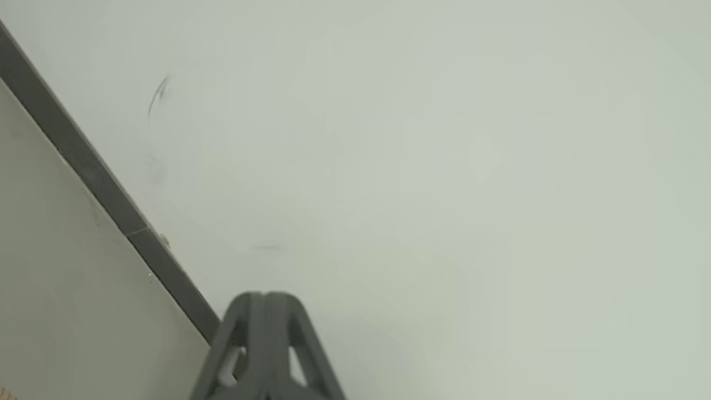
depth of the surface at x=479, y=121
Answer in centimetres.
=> 72.8 centimetres
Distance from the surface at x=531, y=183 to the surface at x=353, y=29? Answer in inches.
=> 11.5 inches
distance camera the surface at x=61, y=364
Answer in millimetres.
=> 673 millimetres
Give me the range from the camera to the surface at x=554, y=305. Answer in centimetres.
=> 87.4 centimetres
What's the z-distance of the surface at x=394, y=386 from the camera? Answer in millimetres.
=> 988 millimetres
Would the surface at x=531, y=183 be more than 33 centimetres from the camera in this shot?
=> yes
